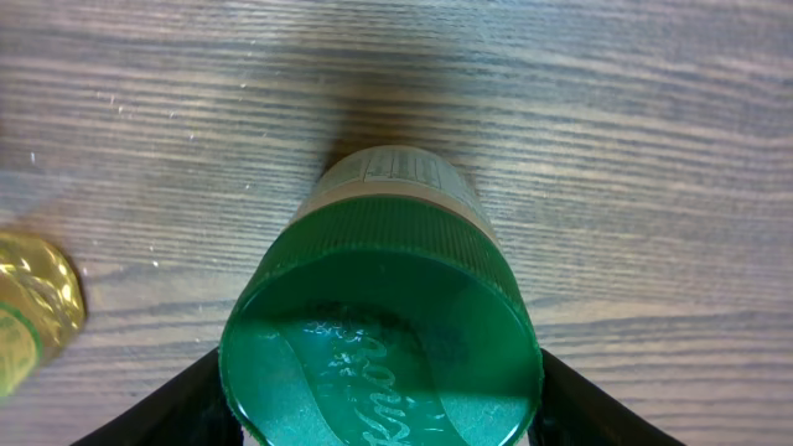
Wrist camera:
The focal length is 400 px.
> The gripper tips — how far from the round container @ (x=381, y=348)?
My estimate: 2.1 centimeters.
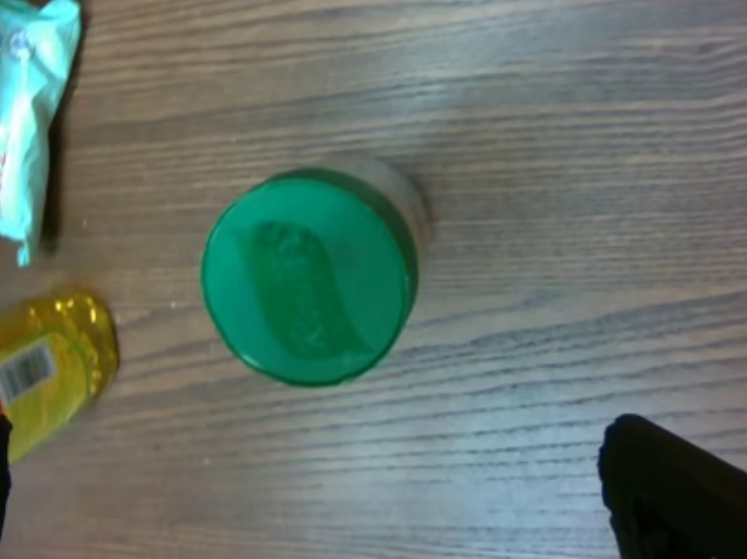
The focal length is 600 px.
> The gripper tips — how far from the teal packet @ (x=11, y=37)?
My estimate: 23.6 centimeters.
